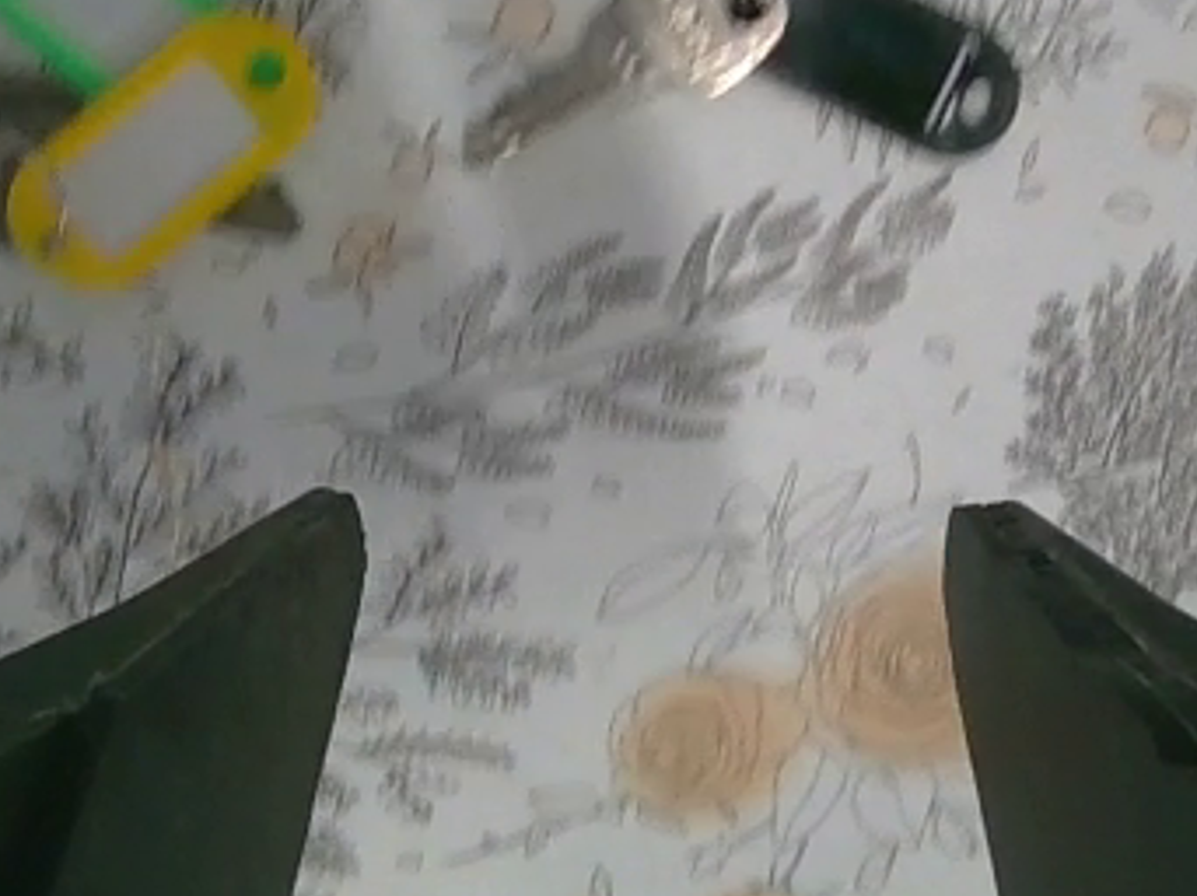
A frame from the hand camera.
**On a mirror-reversed display of this view, which side of the yellow tag located at (208, 113) would the key located at (698, 8) show up on, left or right?
(A) left
(B) right**
A

**If the yellow tag located at (208, 113) were knocked straight sideways toward the farther of the photo's left and right edges, which edge would it head for, right or left?
(A) left
(B) right**
B

